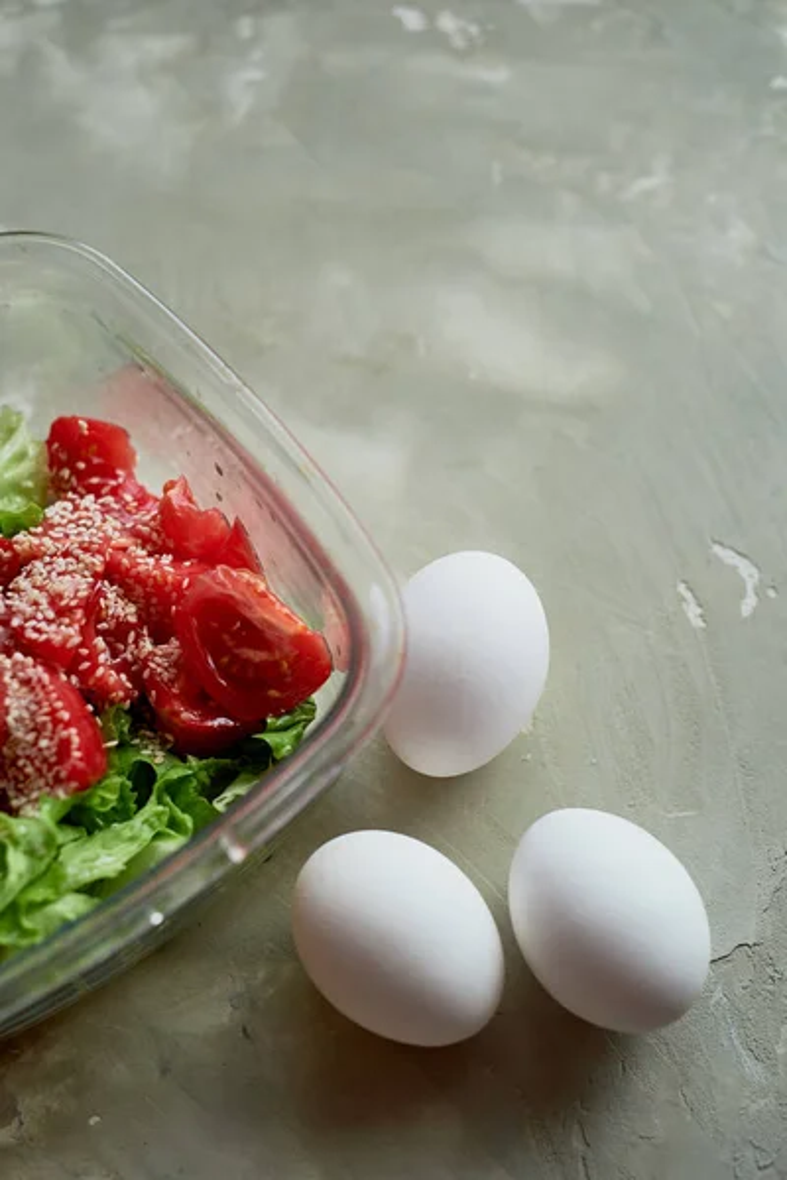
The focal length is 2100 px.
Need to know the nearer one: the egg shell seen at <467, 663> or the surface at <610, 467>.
the egg shell seen at <467, 663>
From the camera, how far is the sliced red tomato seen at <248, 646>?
50.6 centimetres
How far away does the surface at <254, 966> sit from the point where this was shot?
51.8 centimetres
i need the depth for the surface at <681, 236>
64.0 centimetres
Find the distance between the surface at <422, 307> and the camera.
62.1 centimetres
